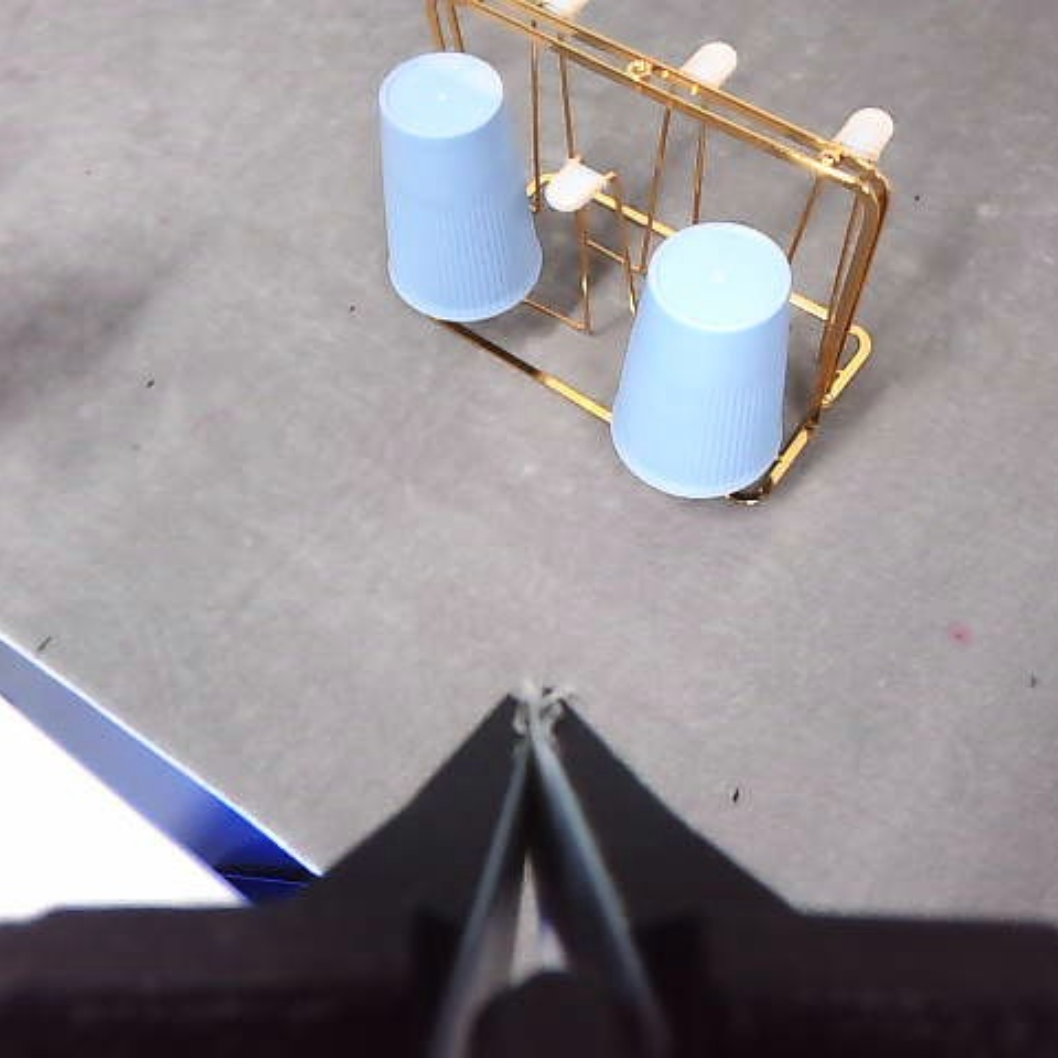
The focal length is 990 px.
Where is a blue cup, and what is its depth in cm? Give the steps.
Position in the image: (463, 243)
Edges: (451, 54), (469, 320)
Span in the image = √((469 - 451)² + (320 - 54)²) = 267 px
Real span ≈ 12.2 cm
Depth = focal length × real span / span in the image = 990 × 12.2 / 267 = 45.2 cm
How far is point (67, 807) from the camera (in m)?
0.466
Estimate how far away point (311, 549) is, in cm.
51.1
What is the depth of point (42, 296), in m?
0.591
